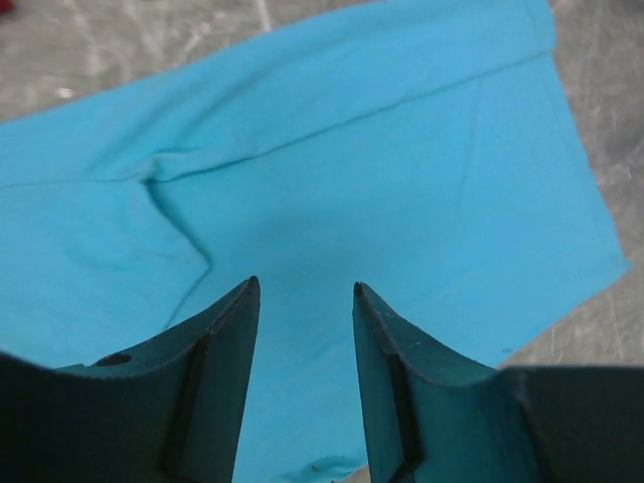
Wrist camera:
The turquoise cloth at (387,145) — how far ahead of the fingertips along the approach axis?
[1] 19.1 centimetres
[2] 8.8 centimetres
1

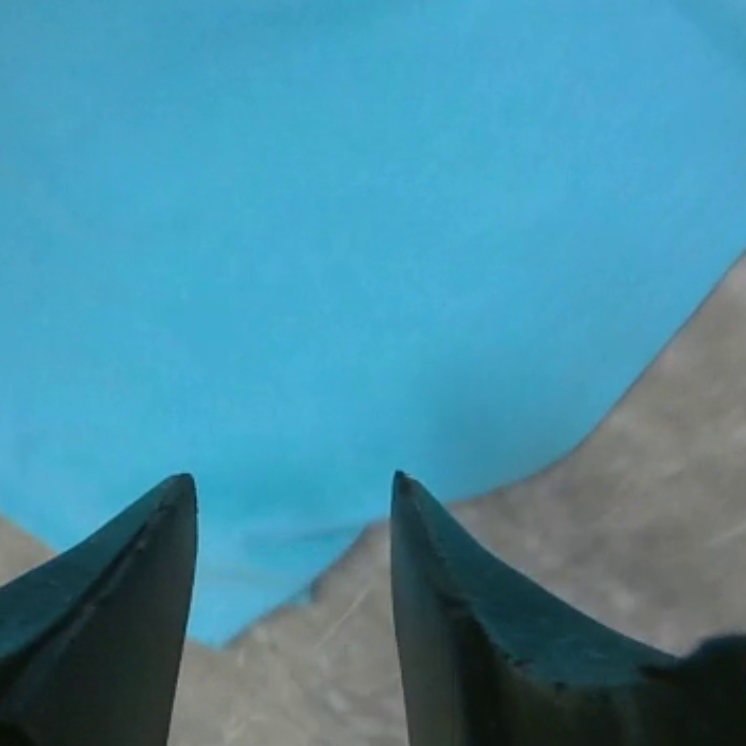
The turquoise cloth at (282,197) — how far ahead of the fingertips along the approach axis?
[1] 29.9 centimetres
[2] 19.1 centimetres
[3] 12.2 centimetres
3

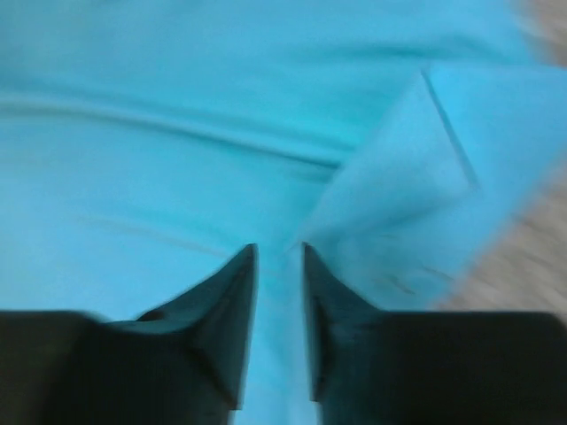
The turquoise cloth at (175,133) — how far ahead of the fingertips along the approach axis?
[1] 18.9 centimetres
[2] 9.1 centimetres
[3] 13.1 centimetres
2

